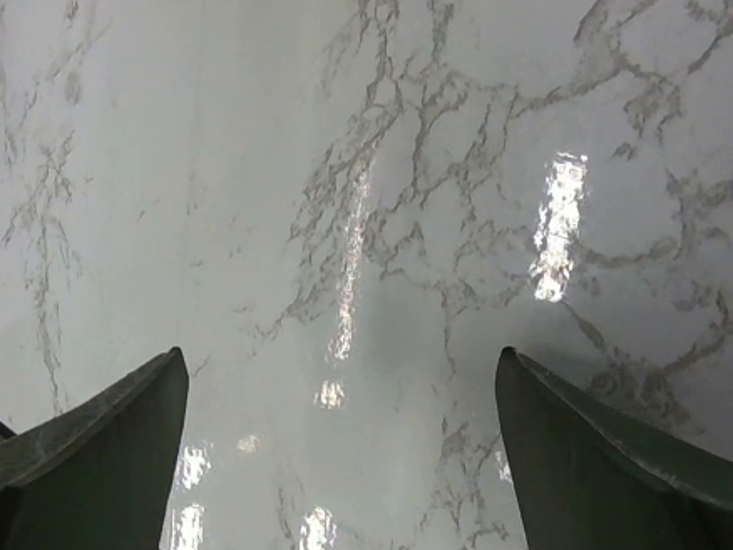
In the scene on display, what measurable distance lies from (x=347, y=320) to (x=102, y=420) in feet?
0.29

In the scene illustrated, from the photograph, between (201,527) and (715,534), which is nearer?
(715,534)

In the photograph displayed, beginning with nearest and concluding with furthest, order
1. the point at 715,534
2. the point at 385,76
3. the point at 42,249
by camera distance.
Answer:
1. the point at 715,534
2. the point at 385,76
3. the point at 42,249

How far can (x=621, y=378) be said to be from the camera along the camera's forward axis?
138mm

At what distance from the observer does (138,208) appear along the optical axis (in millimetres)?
239

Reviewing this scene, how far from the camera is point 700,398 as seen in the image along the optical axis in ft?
0.42

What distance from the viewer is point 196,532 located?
0.765 feet

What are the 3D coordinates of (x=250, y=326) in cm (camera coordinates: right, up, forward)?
(-3.7, -1.6, 20.7)

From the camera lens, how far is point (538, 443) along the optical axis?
0.12 meters

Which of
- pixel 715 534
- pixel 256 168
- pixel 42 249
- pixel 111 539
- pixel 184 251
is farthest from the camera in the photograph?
pixel 42 249

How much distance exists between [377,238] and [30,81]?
19.8 cm

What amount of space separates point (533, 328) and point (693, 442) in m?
0.04

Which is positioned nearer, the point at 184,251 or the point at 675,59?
the point at 675,59

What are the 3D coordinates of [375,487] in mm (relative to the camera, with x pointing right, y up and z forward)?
(2, -59, 181)

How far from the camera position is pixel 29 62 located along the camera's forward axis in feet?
0.92

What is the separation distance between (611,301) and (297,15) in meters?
0.12

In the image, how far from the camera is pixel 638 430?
3.87 inches

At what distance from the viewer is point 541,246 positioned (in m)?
0.15

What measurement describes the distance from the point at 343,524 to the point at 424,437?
4.2 cm

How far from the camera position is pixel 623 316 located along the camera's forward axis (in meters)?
0.14

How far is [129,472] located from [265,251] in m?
0.10

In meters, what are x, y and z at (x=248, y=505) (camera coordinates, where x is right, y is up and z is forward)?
(-0.039, -0.076, 0.214)

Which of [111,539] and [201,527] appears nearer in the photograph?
[111,539]
